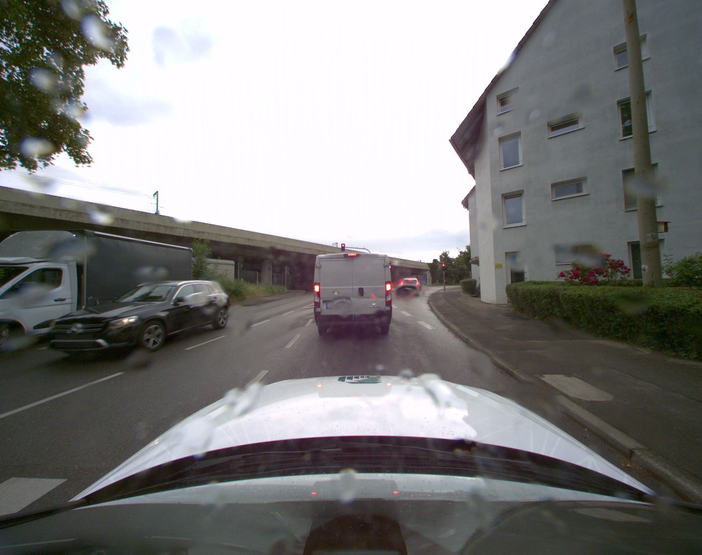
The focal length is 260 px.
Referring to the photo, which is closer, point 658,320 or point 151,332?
point 658,320

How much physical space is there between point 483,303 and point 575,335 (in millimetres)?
7343

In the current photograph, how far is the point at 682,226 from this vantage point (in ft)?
29.5

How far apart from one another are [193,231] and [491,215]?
2752cm

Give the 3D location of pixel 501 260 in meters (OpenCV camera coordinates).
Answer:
(6.79, -0.72, 12.23)

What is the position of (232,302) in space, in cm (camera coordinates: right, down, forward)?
(-447, 94, 952)

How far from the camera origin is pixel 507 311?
10.0 meters

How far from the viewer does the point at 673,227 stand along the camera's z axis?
29.9 ft

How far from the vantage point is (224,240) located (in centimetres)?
2960

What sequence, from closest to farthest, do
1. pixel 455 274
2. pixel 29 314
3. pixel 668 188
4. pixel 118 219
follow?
pixel 29 314 → pixel 668 188 → pixel 118 219 → pixel 455 274

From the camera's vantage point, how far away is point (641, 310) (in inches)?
183

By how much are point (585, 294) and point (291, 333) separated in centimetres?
734

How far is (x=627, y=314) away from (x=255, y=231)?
3338 centimetres

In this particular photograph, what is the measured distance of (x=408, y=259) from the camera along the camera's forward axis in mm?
62814

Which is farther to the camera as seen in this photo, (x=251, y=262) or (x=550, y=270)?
(x=251, y=262)

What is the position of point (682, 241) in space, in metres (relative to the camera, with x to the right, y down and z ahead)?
(11.18, -1.18, 9.00)

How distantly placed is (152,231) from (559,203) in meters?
30.7

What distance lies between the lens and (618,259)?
22.7ft

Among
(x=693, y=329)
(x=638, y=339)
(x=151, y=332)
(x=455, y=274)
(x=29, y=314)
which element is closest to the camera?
(x=693, y=329)

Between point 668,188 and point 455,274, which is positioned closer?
point 668,188

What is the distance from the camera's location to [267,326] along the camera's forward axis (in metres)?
8.88

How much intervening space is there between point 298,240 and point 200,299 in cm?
3089

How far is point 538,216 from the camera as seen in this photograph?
11446 millimetres
